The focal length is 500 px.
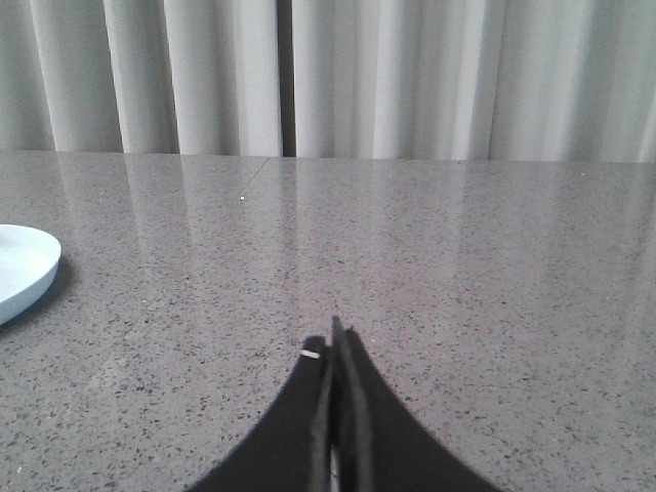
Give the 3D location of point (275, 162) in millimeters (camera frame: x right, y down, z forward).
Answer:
(-70, -101, 714)

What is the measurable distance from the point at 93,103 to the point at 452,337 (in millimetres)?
668

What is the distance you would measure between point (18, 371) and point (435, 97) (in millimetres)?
602

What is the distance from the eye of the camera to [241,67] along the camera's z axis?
71.9cm

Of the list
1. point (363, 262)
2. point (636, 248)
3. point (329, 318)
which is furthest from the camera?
point (636, 248)

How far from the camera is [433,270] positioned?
38.9cm

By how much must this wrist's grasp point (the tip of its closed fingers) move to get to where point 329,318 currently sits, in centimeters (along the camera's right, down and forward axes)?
(0.0, 2.2, 20.7)

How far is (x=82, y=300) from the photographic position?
1.130 feet

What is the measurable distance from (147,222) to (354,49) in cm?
38.9

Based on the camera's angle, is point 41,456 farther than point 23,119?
No

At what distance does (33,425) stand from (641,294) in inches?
14.83

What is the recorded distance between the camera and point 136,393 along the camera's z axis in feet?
0.845

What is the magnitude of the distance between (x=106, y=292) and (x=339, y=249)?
18.1 centimetres

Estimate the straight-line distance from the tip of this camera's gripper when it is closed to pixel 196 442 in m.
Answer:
0.140

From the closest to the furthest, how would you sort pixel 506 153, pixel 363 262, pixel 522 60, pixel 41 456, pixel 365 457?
pixel 365 457 < pixel 41 456 < pixel 363 262 < pixel 522 60 < pixel 506 153

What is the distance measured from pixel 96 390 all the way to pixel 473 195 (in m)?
0.439

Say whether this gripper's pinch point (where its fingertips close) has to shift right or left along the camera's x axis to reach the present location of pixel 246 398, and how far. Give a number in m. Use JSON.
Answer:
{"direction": "left", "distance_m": 0.042}

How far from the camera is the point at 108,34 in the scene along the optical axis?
696 mm

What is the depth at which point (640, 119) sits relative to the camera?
0.690 metres

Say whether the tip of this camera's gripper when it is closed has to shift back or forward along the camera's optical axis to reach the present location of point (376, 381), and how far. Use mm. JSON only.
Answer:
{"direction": "back", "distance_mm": 26}

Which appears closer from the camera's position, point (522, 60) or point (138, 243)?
point (138, 243)

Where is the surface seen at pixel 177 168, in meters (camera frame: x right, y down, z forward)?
(-0.196, -0.087, 0.674)

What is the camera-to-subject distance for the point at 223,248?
42.6cm

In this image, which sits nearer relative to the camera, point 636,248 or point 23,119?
point 636,248

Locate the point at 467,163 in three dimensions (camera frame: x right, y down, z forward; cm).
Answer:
(20.1, -9.9, 71.2)

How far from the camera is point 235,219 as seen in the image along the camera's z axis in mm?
492

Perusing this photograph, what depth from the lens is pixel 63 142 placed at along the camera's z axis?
76.2cm
